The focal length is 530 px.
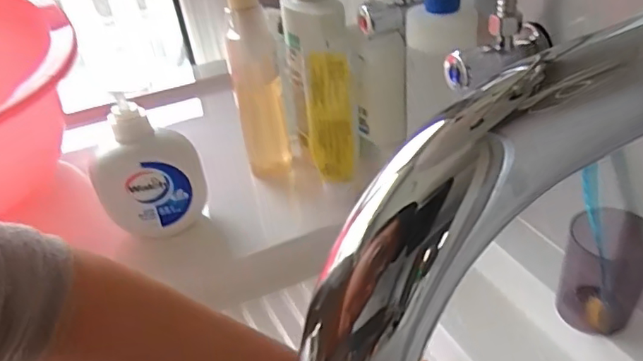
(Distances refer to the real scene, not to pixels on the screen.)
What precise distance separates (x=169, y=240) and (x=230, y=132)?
637mm

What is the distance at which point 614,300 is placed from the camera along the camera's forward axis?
0.38 metres

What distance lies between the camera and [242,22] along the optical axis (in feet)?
1.99

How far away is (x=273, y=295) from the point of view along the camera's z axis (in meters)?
0.55

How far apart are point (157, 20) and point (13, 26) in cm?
40.8

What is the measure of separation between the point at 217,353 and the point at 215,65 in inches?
27.72

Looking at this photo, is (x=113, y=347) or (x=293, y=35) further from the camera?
(x=293, y=35)

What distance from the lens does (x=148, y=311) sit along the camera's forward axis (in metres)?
0.33

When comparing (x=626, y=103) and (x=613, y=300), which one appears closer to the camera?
(x=626, y=103)

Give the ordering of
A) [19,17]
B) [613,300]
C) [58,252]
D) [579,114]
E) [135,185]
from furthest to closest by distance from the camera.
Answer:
[19,17], [135,185], [613,300], [58,252], [579,114]

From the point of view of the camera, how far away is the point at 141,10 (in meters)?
1.15

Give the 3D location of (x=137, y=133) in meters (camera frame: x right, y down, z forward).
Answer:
(-0.175, -0.044, 0.547)

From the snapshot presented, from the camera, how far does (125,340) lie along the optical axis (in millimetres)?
333

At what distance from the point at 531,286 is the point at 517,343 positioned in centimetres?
5.9

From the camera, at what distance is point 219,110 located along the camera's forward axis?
116.5 cm

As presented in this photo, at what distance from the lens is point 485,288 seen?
48.5cm

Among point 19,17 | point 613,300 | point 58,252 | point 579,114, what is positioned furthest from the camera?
point 19,17

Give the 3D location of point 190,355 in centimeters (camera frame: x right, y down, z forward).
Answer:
(-8.4, 11.5, 35.1)

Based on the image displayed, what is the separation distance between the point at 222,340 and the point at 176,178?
0.798 feet

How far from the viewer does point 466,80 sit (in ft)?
1.33

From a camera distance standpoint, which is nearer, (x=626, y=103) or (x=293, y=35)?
(x=626, y=103)

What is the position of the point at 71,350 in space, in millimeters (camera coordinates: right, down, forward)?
(-147, 102, 328)
